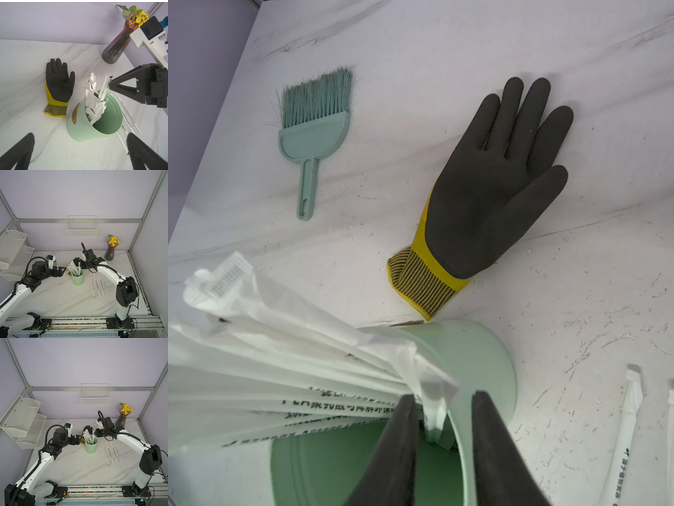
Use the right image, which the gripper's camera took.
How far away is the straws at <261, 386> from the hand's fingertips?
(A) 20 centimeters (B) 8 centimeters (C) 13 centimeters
(B)
